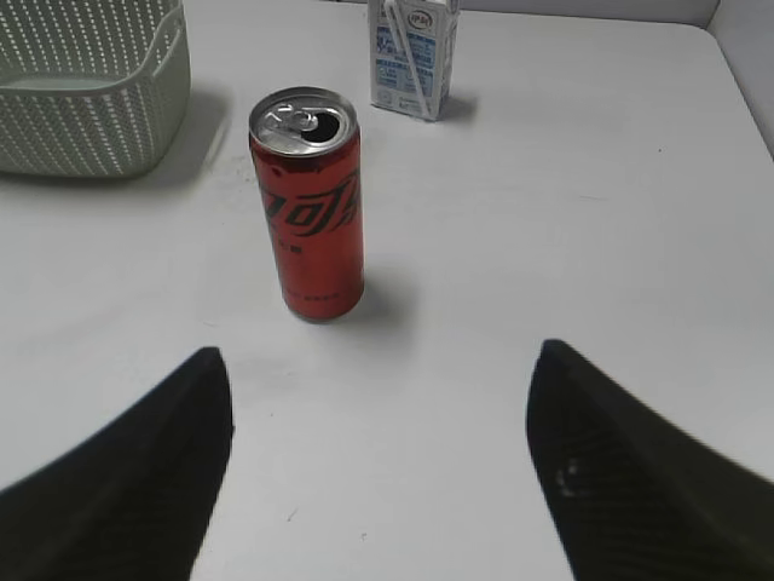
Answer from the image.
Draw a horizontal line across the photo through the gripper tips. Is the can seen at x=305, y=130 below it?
No.

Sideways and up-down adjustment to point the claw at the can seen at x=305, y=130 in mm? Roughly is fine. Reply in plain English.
33 mm to the left and 17 mm up, then it's aligned.

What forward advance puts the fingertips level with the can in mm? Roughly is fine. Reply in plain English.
The can: 182 mm.

